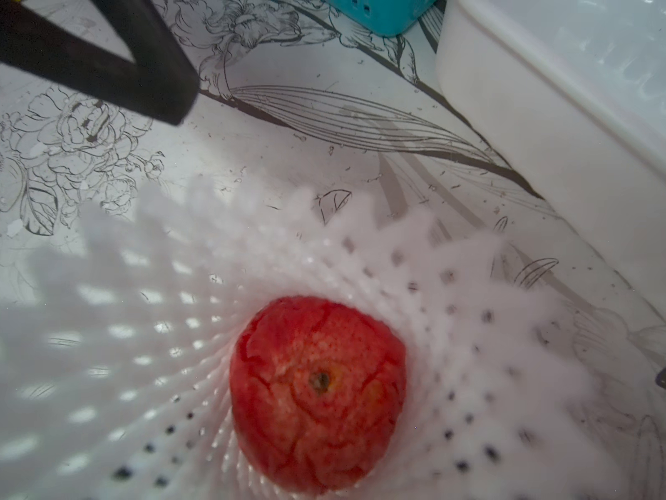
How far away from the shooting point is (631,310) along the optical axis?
0.143m

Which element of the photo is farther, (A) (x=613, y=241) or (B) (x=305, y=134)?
(B) (x=305, y=134)

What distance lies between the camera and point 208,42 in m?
0.210

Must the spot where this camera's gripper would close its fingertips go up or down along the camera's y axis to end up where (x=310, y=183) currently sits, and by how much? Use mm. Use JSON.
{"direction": "up", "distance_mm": 87}

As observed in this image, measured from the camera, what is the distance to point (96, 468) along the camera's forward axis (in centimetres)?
13.0

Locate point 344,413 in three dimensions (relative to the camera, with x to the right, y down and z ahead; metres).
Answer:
(0.003, 0.050, 0.094)

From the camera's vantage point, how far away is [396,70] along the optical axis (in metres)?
0.191

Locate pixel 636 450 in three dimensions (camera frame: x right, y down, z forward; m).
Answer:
(0.130, 0.080, 0.128)

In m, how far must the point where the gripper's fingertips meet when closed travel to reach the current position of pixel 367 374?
0.018

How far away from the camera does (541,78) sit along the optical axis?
11.0 centimetres

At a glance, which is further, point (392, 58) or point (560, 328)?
point (392, 58)

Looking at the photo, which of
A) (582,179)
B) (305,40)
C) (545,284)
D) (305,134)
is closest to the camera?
(582,179)

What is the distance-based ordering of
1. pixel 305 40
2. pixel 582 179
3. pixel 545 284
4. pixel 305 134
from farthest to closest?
pixel 305 40
pixel 305 134
pixel 545 284
pixel 582 179

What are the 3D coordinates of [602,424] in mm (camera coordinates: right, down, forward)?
(119, 72, 132)

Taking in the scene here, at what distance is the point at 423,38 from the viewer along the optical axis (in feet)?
0.643

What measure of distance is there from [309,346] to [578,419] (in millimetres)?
129

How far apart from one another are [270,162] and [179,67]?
0.366ft

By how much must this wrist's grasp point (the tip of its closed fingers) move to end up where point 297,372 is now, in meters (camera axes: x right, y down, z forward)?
(-0.009, -0.010, 0.001)

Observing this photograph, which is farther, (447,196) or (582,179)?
(447,196)

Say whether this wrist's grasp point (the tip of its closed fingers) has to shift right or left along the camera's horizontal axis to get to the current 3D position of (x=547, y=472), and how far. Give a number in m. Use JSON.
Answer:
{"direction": "right", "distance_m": 0.097}

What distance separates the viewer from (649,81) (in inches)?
6.73

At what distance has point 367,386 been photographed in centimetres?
9.8

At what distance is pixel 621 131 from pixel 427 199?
80mm

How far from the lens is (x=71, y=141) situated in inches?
7.66

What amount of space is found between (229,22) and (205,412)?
251 mm

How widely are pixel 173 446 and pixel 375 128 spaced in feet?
0.578

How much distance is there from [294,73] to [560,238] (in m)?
0.189
